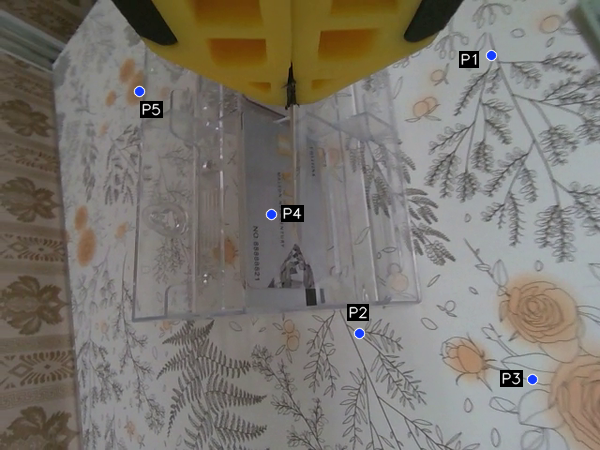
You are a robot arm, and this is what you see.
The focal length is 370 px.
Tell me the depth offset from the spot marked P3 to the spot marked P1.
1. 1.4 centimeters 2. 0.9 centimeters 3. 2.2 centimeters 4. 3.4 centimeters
4

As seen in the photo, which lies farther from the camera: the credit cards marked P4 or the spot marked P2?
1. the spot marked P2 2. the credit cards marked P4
1

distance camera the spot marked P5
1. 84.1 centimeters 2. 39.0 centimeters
2

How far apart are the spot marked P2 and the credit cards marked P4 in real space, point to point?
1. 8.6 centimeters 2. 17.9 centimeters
1

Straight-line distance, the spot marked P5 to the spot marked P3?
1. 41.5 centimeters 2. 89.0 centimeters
1

